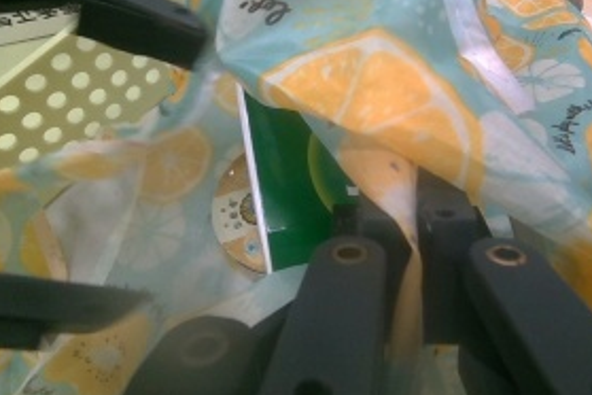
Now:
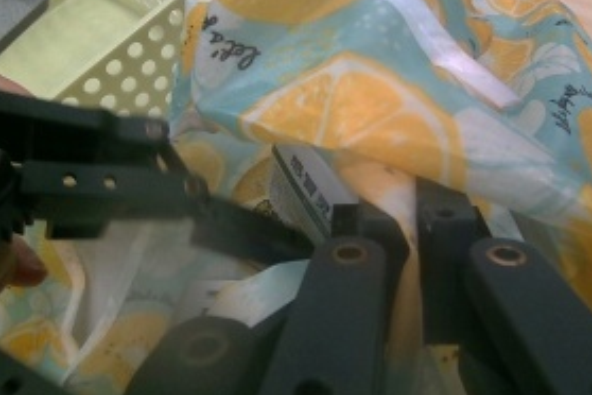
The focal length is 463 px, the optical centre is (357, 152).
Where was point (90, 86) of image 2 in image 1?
[59, 60]
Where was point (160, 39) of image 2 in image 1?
hidden
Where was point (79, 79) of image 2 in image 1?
[46, 53]
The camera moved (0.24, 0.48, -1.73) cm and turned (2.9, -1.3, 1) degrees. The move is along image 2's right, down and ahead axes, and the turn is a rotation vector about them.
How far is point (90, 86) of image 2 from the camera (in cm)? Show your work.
Match in image 1: (59, 60)
Lens distortion: small
Corrected for the turn = (59, 60) rotated by (-2.9, 1.3, -1) degrees = (75, 90)
Shift in x = 75 - 90 = -15 px
Pixels from centre = 75 - 357 = -282 px
Depth = (focal length × move right - pixels from centre × move ahead) / shift = (463 × 0.24 - (-282) × (-1.73)) / (-15) = (111.12 - 487.86) / (-15) = -376.74 / (-15) = 25.1 cm
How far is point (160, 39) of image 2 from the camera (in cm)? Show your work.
Match in image 1: hidden, so can't triangulate
Depth ≈ 26.1 cm
